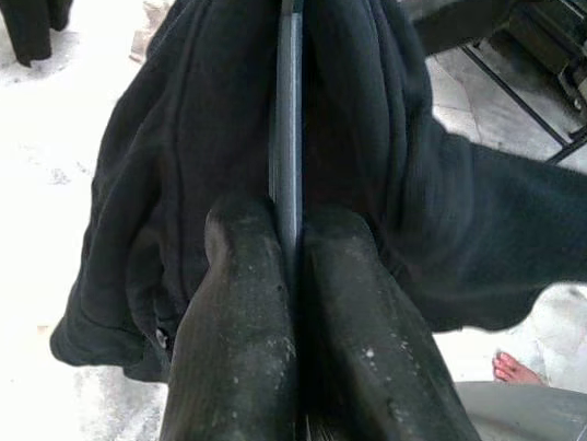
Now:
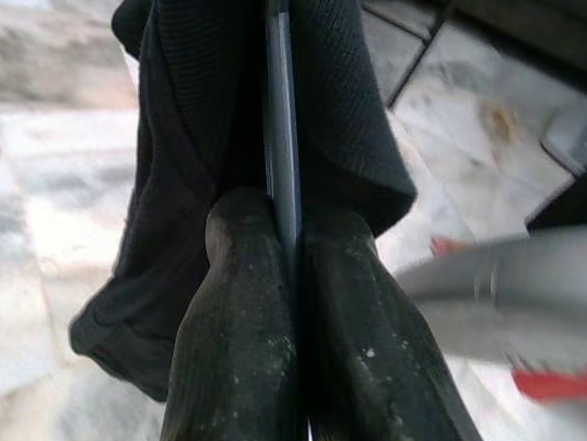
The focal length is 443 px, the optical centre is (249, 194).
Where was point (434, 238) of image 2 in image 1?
[500, 354]
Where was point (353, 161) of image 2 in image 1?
moved
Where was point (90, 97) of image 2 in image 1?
hidden
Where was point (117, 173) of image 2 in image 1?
hidden
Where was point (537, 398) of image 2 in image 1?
out of view
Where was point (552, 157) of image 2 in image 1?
out of view
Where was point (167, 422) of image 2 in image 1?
on the gripper
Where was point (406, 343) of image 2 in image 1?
on the gripper
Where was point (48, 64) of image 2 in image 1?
hidden
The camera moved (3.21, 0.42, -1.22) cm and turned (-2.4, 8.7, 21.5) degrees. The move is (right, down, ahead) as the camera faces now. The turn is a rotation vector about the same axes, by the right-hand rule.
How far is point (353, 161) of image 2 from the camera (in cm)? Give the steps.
In image 1: it moved, so can't triangulate
Estimated depth ≈ 10.1 cm
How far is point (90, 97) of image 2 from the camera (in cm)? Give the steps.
In image 1: hidden, so can't triangulate
Estimated depth ≈ 100.2 cm
